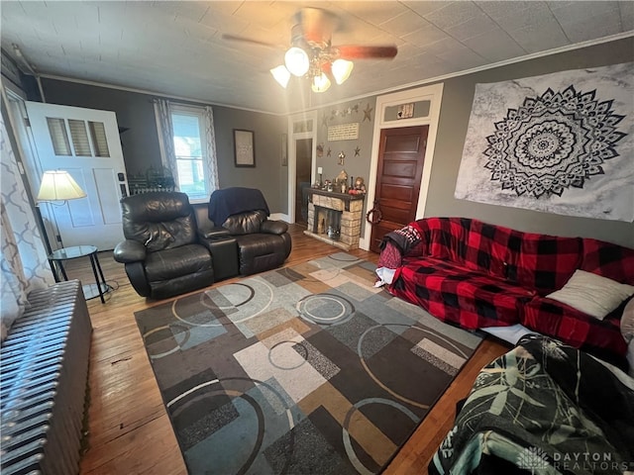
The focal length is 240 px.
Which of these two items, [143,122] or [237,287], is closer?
[237,287]

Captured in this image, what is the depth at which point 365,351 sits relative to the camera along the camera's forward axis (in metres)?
1.87

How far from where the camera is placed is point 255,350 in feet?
6.01

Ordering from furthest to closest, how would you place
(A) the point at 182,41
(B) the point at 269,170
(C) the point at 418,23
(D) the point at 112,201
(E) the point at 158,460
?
(B) the point at 269,170 > (D) the point at 112,201 > (A) the point at 182,41 > (C) the point at 418,23 > (E) the point at 158,460

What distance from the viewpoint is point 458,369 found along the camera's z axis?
173 centimetres

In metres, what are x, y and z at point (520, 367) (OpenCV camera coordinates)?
(0.94, 0.60, 1.12)

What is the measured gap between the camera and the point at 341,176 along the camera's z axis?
4156mm

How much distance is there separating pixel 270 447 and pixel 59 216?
3934mm

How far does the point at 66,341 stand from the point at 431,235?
313cm

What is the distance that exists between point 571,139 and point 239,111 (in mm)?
4821

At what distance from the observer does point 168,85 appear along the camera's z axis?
11.4 feet

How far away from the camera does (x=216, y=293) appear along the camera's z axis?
102 inches

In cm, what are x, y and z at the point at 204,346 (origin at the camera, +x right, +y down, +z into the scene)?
(-85, 83, 186)

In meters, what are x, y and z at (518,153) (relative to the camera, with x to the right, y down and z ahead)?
(1.97, -0.82, 2.39)

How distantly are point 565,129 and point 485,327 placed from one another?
1858 mm

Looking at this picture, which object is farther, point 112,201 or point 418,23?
point 112,201

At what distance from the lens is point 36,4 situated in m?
1.64

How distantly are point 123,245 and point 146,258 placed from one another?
224mm

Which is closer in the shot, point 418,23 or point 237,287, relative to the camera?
point 418,23

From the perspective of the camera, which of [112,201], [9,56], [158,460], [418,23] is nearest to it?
[158,460]

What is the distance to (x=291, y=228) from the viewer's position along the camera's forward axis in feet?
17.3

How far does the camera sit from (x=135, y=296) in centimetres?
250

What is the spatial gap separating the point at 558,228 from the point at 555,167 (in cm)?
56
